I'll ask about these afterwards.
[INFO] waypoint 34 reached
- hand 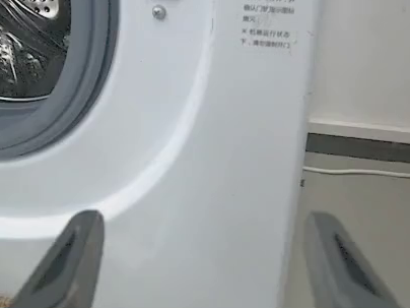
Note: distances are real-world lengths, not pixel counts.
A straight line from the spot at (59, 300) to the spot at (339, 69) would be 86 centimetres long.
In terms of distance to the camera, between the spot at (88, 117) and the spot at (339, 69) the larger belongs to the spot at (339, 69).
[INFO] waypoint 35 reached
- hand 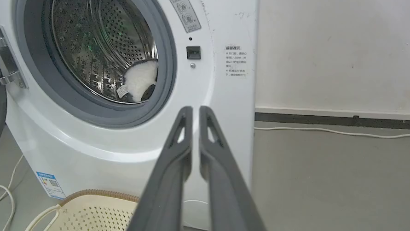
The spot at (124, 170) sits 52 centimetres from the camera.
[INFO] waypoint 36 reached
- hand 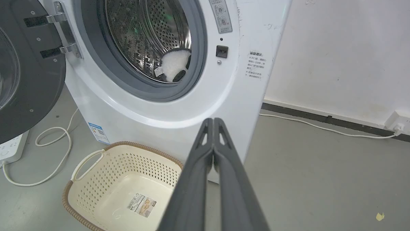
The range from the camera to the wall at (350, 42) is 64 centimetres.
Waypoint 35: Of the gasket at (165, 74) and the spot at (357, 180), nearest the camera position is the gasket at (165, 74).
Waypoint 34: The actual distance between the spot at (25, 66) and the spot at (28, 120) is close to 14 centimetres.
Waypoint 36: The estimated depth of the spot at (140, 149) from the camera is 57 centimetres.
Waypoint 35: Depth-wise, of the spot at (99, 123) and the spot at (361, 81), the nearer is the spot at (99, 123).
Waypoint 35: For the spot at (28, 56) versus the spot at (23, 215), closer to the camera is the spot at (28, 56).
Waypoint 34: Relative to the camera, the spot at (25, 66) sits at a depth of 52 centimetres.
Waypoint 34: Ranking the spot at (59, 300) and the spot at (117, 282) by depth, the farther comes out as the spot at (117, 282).
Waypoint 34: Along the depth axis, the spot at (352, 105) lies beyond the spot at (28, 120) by 51 centimetres.
